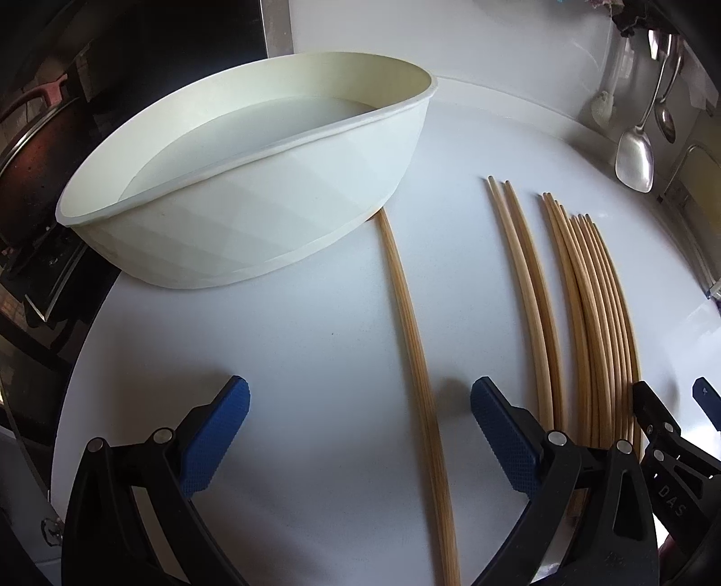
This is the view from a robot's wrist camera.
Prompt: Distance between the point at (x=548, y=346) and the point at (x=490, y=281) please
I need it in inches. No need to be exact.
Response: That's roughly 2 inches.

Prompt: Tell which is farther away: the point at (x=384, y=375) or the point at (x=490, y=281).
Response: That's the point at (x=490, y=281).

Prompt: Relative to the camera, is the point at (x=200, y=158) farther off than the point at (x=548, y=346)?
Response: yes

Prompt: farther from camera: the point at (x=344, y=446) than the point at (x=188, y=311)?
Response: no

Prompt: Where along the depth axis is the point at (x=485, y=476), counting from the camera? I need it in inches. No need to be exact.
Response: 4 inches or so.

Prompt: Find the real distance, not the image one, between the point at (x=200, y=158) and the point at (x=344, y=446). I need it in inches. No need to be exact.
Response: It's about 9 inches.

